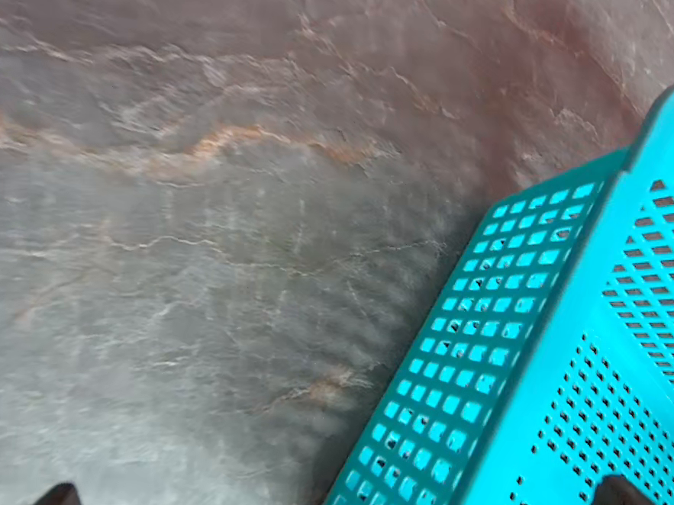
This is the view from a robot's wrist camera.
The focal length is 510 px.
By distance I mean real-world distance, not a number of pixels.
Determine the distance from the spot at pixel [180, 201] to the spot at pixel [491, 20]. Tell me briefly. About 19.4 cm.
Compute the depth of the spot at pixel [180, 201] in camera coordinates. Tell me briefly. 20.2 cm, roughly.
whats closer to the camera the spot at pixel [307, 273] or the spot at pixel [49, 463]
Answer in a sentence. The spot at pixel [49, 463] is in front.
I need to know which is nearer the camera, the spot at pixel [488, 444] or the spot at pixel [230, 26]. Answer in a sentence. The spot at pixel [488, 444] is closer to the camera.
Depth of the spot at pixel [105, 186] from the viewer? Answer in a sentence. It's about 18.9 cm away.
